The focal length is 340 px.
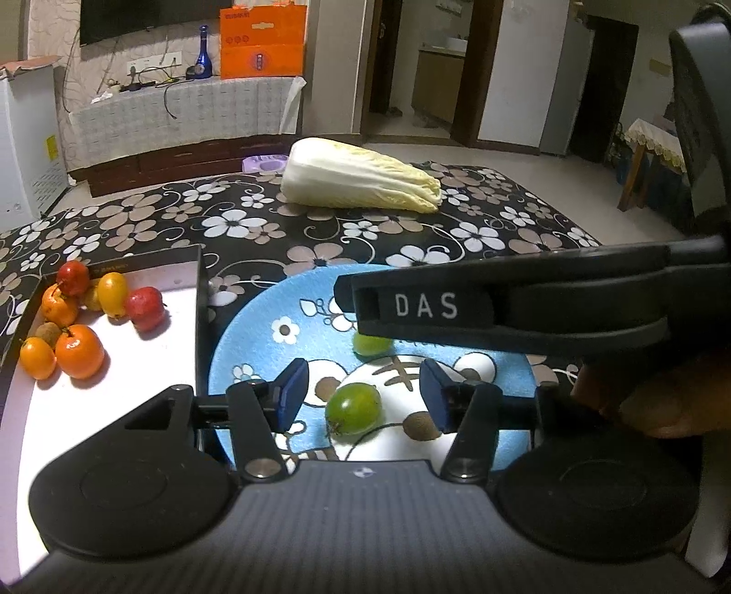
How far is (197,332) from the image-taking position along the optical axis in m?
0.190

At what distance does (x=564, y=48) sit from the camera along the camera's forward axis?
6.895 ft

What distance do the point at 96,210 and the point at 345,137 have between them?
195.2 centimetres

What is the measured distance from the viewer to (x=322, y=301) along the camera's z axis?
0.267m

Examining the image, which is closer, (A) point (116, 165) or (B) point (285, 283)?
(B) point (285, 283)

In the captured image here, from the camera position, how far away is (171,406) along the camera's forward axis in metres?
0.084

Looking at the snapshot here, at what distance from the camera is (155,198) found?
419mm

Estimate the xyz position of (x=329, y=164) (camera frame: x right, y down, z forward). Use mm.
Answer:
(-41, -141, 376)

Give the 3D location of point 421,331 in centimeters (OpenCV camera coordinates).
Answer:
(1.6, 1.3, 9.7)

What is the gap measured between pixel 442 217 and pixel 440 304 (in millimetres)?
375

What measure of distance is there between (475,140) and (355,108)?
1.085 metres

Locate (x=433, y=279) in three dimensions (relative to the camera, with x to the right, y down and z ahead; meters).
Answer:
(0.018, -0.002, 0.090)

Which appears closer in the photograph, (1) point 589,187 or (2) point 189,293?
(2) point 189,293

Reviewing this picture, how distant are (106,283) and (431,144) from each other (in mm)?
2647

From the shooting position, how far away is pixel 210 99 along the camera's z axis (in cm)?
132.6

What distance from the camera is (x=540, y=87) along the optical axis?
2.325 m

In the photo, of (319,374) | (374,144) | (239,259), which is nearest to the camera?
(319,374)

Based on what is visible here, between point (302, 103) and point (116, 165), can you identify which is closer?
point (116, 165)

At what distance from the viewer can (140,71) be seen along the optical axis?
4.430 feet

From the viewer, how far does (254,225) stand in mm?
381

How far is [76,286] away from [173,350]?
0.110m

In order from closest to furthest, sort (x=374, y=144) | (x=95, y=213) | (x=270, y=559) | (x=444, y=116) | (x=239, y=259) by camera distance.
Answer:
(x=270, y=559), (x=239, y=259), (x=95, y=213), (x=374, y=144), (x=444, y=116)
